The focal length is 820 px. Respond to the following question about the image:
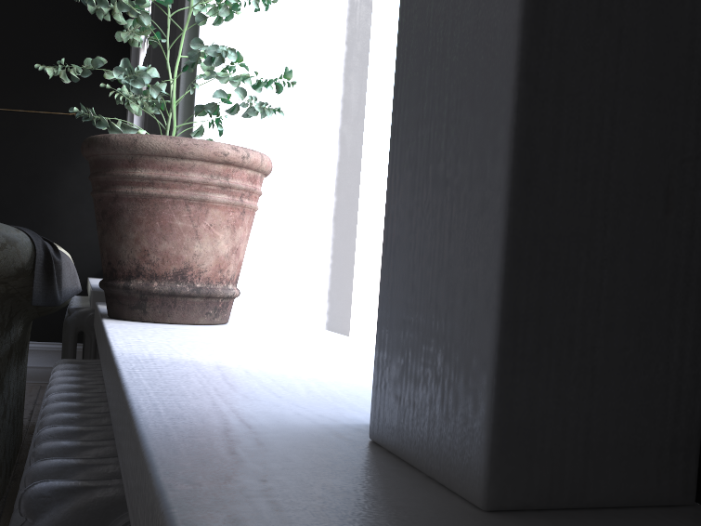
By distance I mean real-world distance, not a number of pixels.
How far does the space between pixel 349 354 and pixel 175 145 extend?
0.55m

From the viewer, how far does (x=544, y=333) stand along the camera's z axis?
16.6 inches

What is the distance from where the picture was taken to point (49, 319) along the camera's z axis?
662cm

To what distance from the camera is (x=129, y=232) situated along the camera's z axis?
1.54 m

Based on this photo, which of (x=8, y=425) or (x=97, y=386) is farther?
(x=8, y=425)

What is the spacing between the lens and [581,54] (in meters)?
0.43

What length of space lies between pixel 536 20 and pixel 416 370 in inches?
8.4

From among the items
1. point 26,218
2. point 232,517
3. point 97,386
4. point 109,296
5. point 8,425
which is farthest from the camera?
point 26,218

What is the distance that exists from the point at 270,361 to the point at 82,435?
0.25 m

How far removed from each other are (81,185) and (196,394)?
6.34 metres

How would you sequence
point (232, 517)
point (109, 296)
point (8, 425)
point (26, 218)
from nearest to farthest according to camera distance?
point (232, 517) < point (109, 296) < point (8, 425) < point (26, 218)

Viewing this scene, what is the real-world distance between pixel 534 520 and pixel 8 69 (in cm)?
691

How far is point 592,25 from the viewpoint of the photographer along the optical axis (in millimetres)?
427

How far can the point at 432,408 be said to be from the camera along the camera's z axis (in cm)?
48

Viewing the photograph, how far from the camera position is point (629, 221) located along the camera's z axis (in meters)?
0.44

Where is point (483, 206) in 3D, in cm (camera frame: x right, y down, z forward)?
(7, -3, 44)

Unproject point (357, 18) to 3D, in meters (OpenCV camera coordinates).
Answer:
(0.02, -0.63, 2.17)

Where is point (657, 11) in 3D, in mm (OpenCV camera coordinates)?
(163, -133, 439)

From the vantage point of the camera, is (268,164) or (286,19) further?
(286,19)

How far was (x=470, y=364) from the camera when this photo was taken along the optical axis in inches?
17.2

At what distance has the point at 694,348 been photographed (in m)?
0.45

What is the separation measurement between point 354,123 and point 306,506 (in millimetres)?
1829

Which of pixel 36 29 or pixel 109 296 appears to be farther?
pixel 36 29
